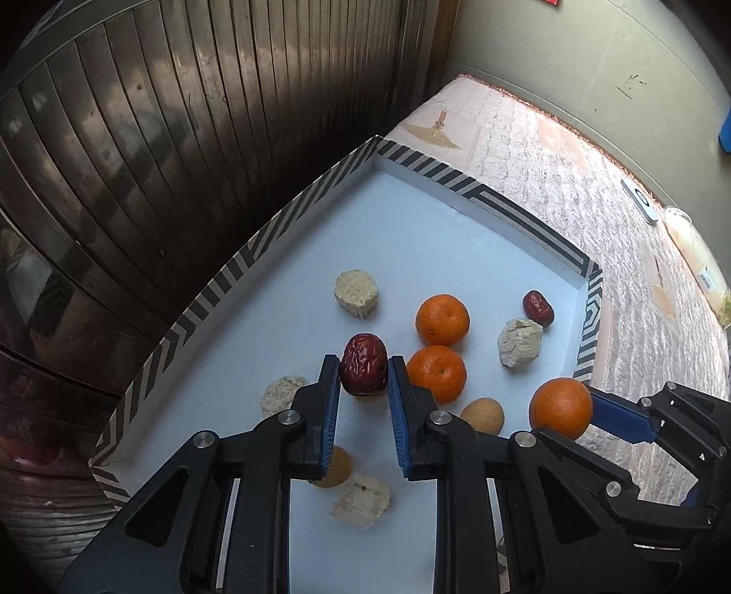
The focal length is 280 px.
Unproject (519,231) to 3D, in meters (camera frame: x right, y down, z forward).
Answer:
(0.130, -0.056, 0.201)

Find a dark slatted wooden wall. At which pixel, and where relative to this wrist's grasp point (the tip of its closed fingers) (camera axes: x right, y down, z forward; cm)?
(160, 114), offset (-15.0, -17.3, 0.5)

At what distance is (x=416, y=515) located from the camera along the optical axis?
0.125 meters

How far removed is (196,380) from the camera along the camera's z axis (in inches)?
5.95

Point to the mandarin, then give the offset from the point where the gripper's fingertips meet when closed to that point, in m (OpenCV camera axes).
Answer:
(561,408), offset (0.083, 0.011, -0.042)

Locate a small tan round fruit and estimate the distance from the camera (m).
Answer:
[482, 415], 0.132 m

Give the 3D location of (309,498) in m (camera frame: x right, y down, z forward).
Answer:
(-0.029, 0.112, 0.127)

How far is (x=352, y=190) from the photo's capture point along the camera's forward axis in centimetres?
22.3

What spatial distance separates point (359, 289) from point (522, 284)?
13.2 cm

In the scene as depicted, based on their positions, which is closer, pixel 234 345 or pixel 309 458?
pixel 309 458

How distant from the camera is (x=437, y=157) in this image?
0.262 meters

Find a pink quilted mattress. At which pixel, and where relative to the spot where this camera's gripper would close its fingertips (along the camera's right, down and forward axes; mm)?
(571, 183), offset (286, -191, 149)

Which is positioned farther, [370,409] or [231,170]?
[231,170]

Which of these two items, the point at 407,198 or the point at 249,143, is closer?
the point at 407,198

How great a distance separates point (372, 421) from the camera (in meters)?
0.150

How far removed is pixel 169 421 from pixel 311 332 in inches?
4.50

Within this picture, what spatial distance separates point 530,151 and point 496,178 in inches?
4.99

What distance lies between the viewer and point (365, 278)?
0.172 metres

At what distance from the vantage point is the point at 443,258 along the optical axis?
202mm

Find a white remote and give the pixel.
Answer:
(640,201)

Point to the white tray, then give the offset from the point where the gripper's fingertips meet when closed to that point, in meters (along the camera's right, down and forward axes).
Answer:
(256, 249), offset (-0.065, -0.065, 0.034)

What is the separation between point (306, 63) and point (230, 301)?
11.44 inches

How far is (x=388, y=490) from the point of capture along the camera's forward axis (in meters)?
0.117
